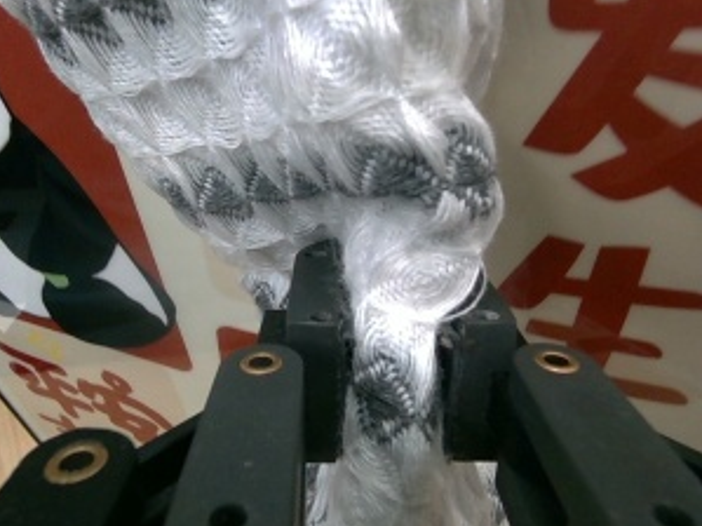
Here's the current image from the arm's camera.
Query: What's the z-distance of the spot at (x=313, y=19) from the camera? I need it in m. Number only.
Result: 0.063
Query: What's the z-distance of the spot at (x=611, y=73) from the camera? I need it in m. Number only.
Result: 0.077
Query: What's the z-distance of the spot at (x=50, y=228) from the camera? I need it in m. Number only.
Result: 0.154
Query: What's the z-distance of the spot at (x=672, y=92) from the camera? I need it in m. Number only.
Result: 0.076
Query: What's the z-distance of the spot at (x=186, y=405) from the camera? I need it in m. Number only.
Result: 0.199
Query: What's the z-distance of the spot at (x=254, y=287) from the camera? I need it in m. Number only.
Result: 0.104
